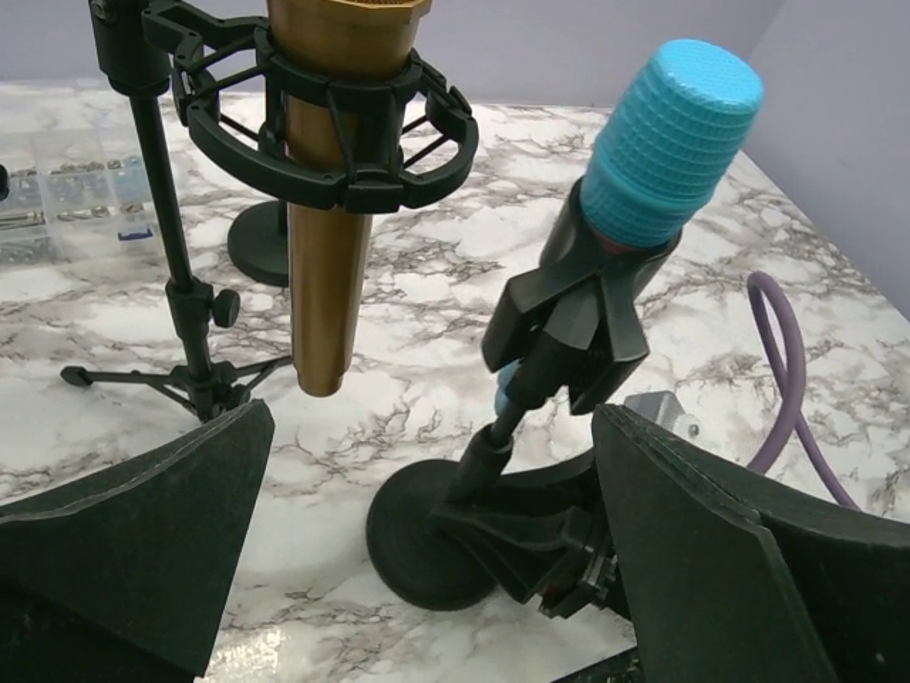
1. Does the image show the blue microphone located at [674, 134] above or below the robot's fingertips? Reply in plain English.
In the image, the blue microphone located at [674, 134] is above the robot's fingertips.
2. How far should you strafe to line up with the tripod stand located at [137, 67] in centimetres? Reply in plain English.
Roughly 11.1 cm left.
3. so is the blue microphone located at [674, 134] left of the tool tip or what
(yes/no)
No
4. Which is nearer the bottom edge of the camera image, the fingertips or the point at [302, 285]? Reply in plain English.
The fingertips are closer to the bottom edge than the point at [302, 285].
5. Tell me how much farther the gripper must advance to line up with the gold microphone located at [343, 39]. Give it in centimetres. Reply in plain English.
The gold microphone located at [343, 39]: 8.1 cm.
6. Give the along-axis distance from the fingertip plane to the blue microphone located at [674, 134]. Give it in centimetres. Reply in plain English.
About 7.4 cm.
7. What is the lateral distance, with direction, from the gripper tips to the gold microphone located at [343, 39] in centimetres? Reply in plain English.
Estimate: 2.5 cm left.
